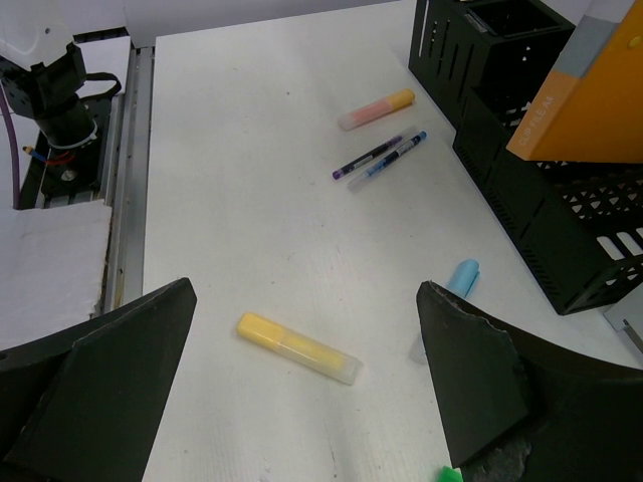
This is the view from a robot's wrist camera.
Does the pink highlighter at (376,110) have to move farther from or closer to the camera to get to the yellow highlighter at (299,348)? Return JSON.
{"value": "closer"}
Toward the pink highlighter at (376,110), does the yellow highlighter at (299,348) need to move up or down in the image? Return JSON.
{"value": "up"}
Fingers open to 40 mm. Is the yellow highlighter at (299,348) too wide for them? Return JSON.
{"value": false}
